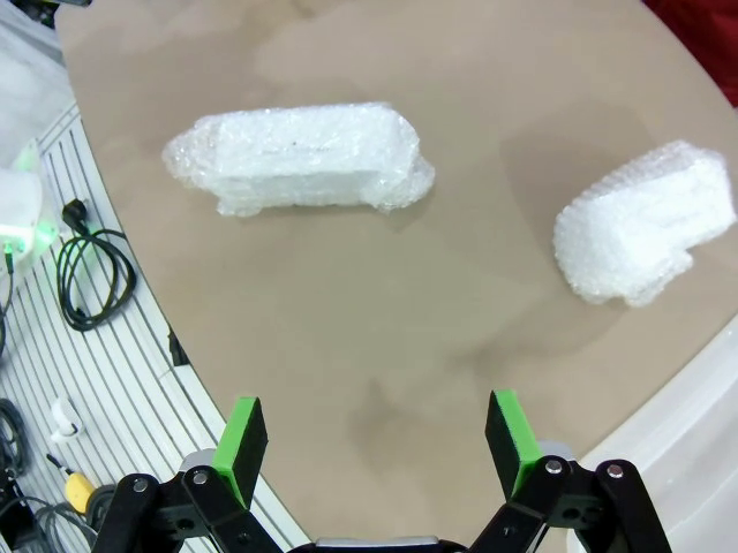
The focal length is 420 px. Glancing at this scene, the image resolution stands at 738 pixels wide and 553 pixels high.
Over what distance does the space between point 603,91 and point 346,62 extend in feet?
0.790

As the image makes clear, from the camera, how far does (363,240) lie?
1.107 ft

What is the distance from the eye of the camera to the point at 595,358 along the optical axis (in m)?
0.304

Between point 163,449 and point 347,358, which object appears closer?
point 347,358

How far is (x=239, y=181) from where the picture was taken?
27.9 centimetres

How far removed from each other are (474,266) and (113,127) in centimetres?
40.9

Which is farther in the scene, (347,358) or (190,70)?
(190,70)

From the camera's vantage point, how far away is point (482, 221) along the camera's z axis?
0.325 m

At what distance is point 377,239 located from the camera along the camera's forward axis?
33.6cm

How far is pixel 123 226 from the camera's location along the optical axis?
1.225 feet

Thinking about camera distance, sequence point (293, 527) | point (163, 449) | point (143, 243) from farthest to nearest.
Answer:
point (163, 449)
point (293, 527)
point (143, 243)

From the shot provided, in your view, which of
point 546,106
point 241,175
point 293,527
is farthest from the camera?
point 293,527

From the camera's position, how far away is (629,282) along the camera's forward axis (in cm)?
23.7

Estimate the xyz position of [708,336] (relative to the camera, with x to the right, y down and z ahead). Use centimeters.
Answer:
(30.4, 4.8, 28.8)

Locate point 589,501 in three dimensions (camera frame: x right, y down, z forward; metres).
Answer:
(0.056, 0.055, 0.086)

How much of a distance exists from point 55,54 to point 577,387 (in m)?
2.228

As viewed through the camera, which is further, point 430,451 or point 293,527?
point 293,527

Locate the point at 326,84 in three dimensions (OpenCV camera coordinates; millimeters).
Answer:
(-39, -182, 353)

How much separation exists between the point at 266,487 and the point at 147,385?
8.26 inches

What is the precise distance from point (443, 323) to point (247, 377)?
0.170m

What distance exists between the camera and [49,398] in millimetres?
528

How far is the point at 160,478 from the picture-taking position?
1.603ft

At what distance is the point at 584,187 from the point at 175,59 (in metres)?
0.432
